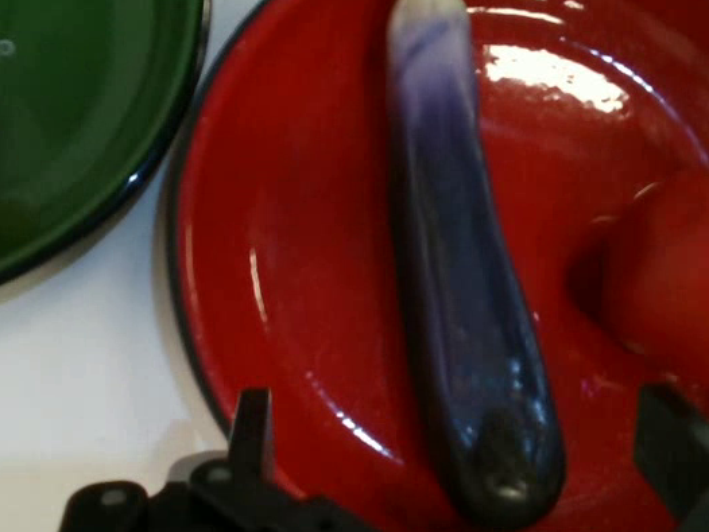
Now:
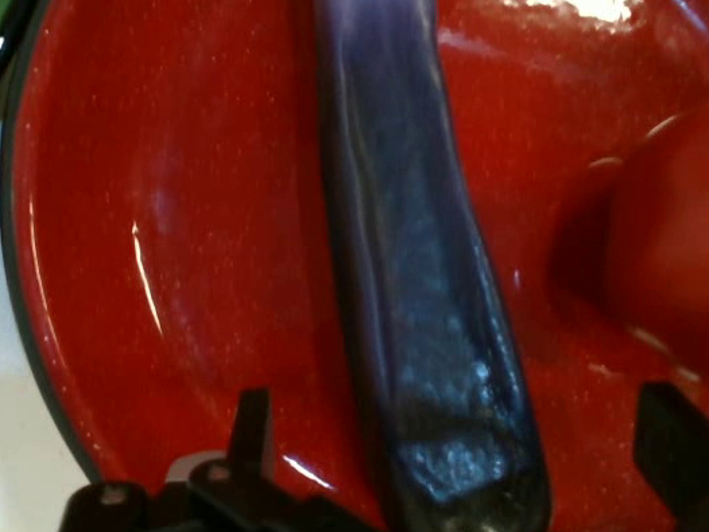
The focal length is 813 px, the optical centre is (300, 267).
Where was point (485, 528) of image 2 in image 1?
[519, 482]
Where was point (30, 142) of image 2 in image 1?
[189, 196]
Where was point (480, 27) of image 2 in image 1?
[509, 117]
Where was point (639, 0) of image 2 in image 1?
[628, 97]
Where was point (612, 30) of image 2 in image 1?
[608, 119]
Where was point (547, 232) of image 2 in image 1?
[561, 270]
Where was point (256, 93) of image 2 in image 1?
[341, 163]
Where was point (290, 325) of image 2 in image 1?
[366, 337]
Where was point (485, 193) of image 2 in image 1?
[513, 240]
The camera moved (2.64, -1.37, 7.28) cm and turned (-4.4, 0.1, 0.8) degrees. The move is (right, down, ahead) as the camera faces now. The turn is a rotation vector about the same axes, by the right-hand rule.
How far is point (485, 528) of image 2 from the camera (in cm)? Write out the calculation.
Match in image 1: (519, 482)
Lens distortion: small
Corrected for the turn = (519, 482) rotated by (4.4, -0.1, -0.8) degrees = (516, 413)
Shift in y = 413 - 528 = -115 px
Pixels from centre = 413 - 267 = 146 px
Depth = (focal length · move down - pixels from centre · move ahead) / shift = (813 · (-1.37) - 146 · 7.28) / (-115) = (-1113.81 - 1062.88) / (-115) = -2176.69 / (-115) = 18.9 cm
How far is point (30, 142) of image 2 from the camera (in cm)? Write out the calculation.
Match in image 1: (189, 196)
Lens distortion: small
Corrected for the turn = (189, 196) rotated by (4.4, -0.1, -0.8) degrees = (185, 134)
Shift in x = 185 - 30 = 155 px
Pixels from centre = 185 - 300 = -115 px
Depth = (focal length · move right - pixels from centre · move ahead) / shift = (813 · 2.64 - (-115) · 7.28) / 155 = (2146.32 - (-837.2)) / 155 = 2983.52 / 155 = 19.2 cm
